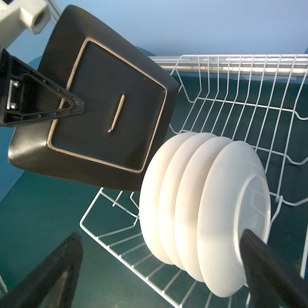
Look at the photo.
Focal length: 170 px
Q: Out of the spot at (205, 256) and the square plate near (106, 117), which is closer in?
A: the spot at (205, 256)
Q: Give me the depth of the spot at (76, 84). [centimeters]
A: ~20.5 cm
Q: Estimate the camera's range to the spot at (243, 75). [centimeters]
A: ~44.1 cm
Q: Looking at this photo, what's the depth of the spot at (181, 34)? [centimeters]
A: ~47.5 cm
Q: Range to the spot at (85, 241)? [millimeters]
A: ~435 mm
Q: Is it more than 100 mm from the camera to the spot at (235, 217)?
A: yes
